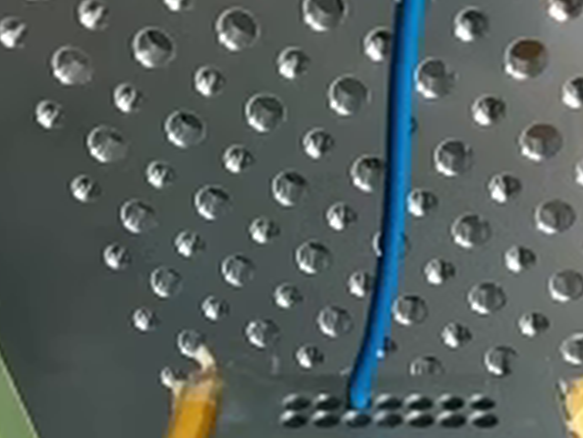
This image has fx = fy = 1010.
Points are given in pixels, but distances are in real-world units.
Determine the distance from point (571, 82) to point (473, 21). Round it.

1 in

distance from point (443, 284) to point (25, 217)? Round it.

4 in

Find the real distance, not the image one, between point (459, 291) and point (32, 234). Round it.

4 in

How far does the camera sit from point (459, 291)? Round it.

10 in

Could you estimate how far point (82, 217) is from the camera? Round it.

10 in

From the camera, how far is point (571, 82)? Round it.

9 in

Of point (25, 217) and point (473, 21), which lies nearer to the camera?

point (473, 21)

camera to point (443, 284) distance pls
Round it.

10 in

